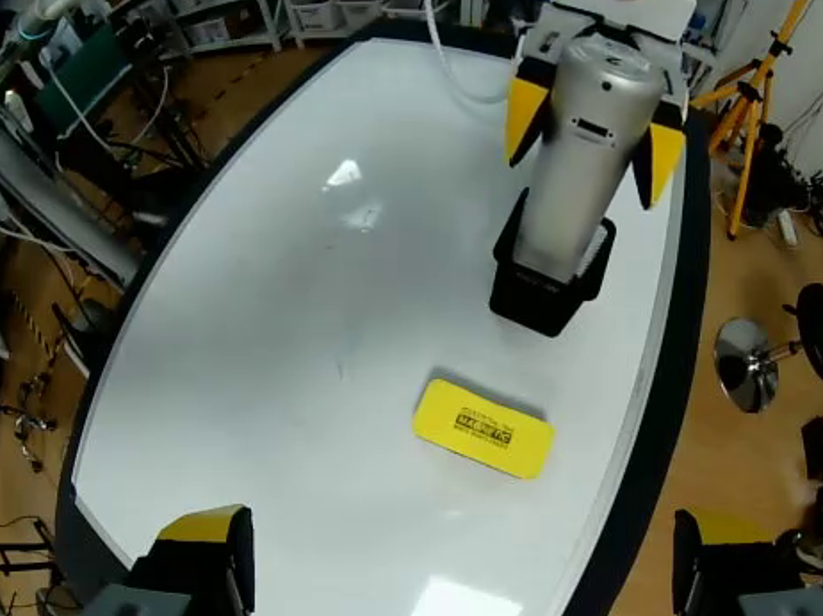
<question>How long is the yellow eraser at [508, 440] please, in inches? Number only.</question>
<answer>4.2</answer>
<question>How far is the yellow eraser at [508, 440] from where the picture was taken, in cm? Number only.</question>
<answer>28.8</answer>
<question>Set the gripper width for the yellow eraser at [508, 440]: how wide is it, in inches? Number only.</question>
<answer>1.9</answer>
